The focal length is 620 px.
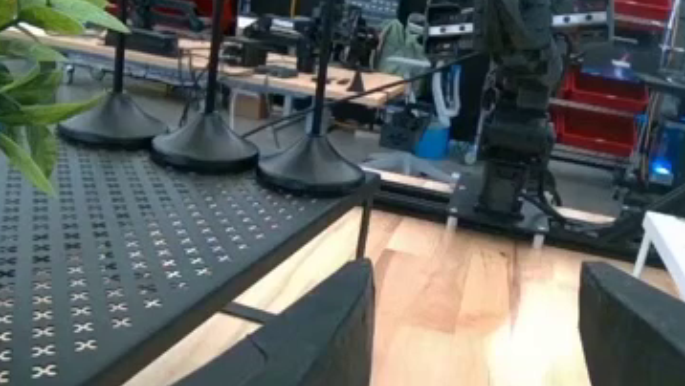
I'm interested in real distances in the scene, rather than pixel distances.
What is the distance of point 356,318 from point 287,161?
12.67 inches

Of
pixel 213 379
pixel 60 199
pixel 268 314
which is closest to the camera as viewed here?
pixel 213 379

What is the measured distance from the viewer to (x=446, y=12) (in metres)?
0.626

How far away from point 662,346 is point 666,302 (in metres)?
0.012

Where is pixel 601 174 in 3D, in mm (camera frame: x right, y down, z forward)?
(2063, -144, 4707)

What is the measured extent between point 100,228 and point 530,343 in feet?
1.193

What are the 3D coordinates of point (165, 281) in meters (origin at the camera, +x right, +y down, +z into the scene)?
(-0.069, 0.035, 0.259)

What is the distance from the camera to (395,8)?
4892mm

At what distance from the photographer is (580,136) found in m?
4.727

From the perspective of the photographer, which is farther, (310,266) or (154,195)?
(310,266)

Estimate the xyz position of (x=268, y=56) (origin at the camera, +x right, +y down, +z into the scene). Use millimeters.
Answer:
(-292, -561, 2592)

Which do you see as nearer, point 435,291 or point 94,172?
point 94,172

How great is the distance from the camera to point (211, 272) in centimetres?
27.3

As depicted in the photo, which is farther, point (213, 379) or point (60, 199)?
point (60, 199)

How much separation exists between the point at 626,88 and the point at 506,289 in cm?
450.3

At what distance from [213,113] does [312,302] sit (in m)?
0.355

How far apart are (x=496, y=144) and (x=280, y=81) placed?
5.266 ft

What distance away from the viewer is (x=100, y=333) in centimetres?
21.8

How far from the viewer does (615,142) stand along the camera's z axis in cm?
464.2

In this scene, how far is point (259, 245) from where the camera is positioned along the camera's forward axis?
0.308 metres

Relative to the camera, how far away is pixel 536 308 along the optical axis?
22.64 inches

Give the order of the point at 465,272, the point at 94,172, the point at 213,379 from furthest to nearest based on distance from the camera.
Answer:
the point at 465,272 > the point at 94,172 > the point at 213,379

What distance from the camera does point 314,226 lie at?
0.351 m
